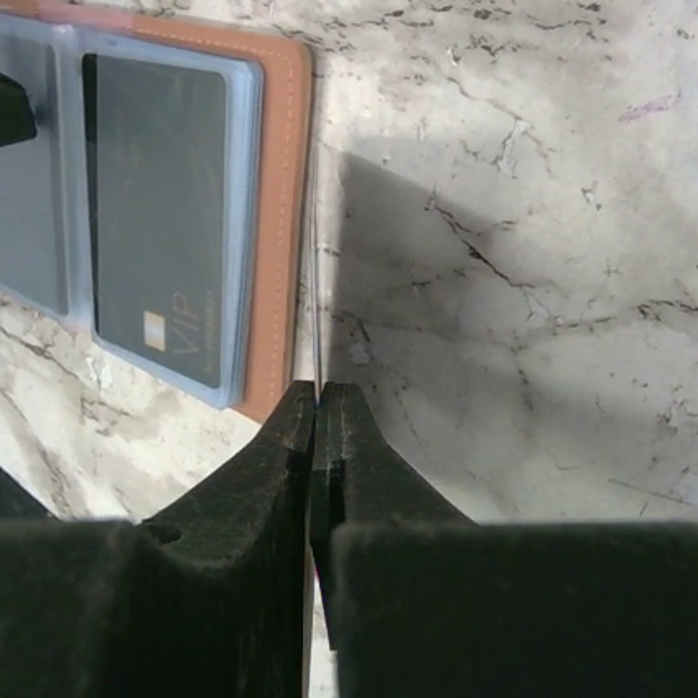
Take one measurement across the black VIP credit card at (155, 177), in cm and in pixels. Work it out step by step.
Actual span ≈ 8.5 cm
Edge pixels: (155, 63), (155, 362)
Apparent span = 362 - 63 = 299 px
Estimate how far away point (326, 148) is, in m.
0.17
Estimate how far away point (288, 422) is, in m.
0.12
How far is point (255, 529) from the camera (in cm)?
7.4
